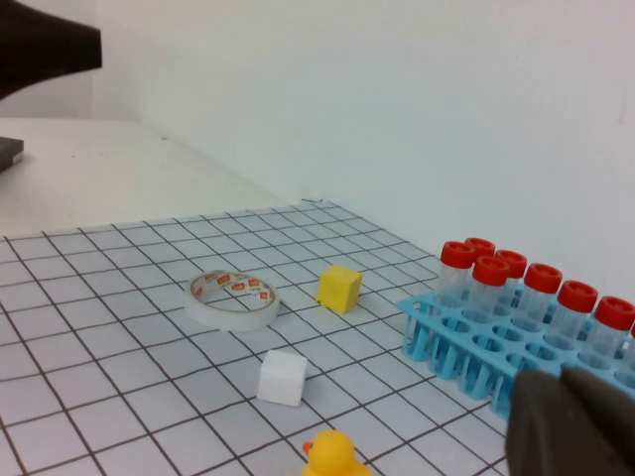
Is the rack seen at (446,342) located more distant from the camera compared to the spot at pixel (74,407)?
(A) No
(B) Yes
B

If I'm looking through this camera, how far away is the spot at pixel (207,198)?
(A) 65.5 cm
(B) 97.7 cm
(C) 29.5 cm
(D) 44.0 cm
B

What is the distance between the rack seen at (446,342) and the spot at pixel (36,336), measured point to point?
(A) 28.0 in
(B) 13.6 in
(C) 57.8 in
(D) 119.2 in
B

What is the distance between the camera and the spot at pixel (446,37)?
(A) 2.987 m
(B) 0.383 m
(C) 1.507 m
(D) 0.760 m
D

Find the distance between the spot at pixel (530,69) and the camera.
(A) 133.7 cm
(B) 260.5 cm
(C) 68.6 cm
C

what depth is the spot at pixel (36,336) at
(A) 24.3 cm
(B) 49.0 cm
B

